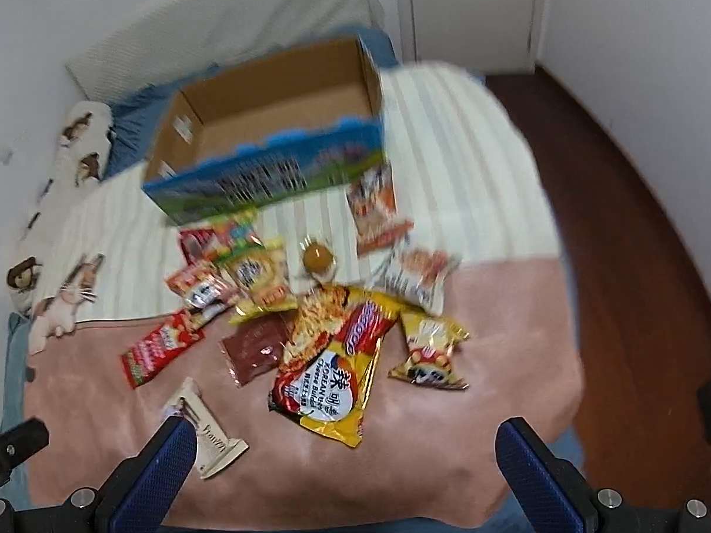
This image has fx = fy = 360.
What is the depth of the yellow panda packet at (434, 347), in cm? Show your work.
Physical size ≈ 7.7 cm
Endpoints: (427, 387), (440, 316)
Size in the image = √((440 - 427)² + (387 - 316)²) = 72 px
Distance = focal length · physical size / size in the image = 360 · 7.7 / 72 = 38.5 cm
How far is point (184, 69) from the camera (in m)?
1.318
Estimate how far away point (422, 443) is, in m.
0.385
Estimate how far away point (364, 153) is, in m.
0.430
